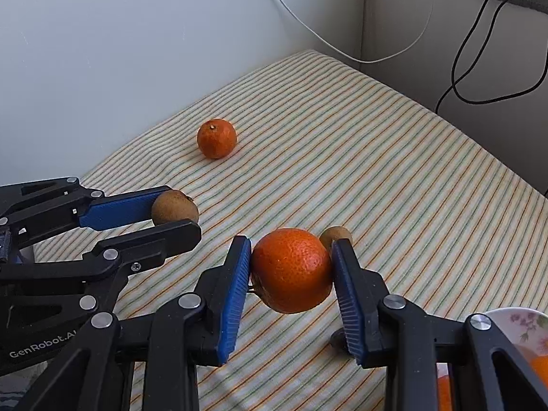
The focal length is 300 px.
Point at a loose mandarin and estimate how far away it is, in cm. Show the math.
Pixel: (216, 138)
Opposite edges: (210, 119), (223, 158)
Size in the image = sqrt((223 - 210)**2 + (158 - 119)**2) = 41 px
Real size ~ 3.9 cm
Distance = focal length * real size / size in the image = 300 * 3.9 / 41 = 28.5 cm
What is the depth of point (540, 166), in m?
0.322
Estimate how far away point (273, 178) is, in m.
0.264
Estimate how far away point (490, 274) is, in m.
0.185
